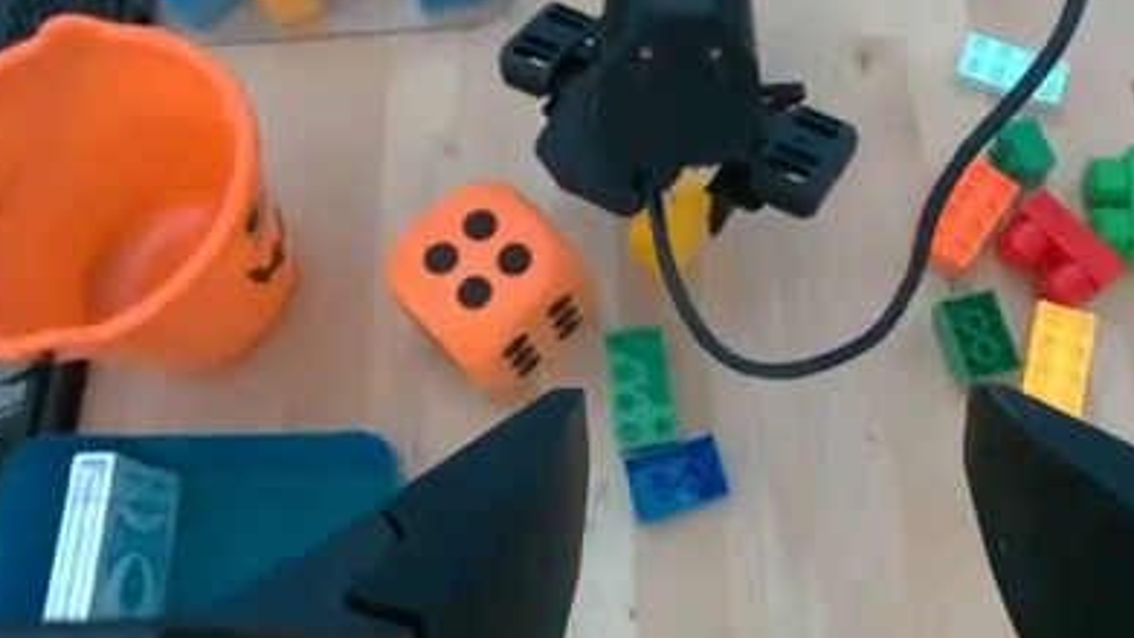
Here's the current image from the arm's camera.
the orange die at [485, 271] width, estimated	9.8 centimeters
